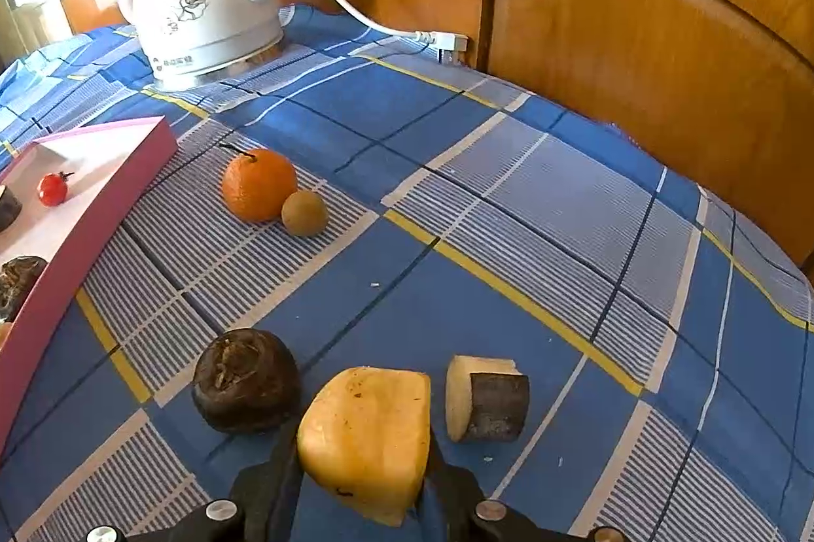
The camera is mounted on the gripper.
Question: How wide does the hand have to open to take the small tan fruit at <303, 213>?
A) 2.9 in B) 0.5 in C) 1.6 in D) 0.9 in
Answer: D

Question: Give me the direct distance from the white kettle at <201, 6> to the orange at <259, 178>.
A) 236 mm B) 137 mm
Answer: A

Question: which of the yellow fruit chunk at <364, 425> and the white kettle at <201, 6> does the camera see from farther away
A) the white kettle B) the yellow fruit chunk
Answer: A

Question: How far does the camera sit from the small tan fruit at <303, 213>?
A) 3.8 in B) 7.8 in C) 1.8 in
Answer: B

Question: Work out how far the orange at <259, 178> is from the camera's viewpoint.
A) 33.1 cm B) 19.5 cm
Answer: B

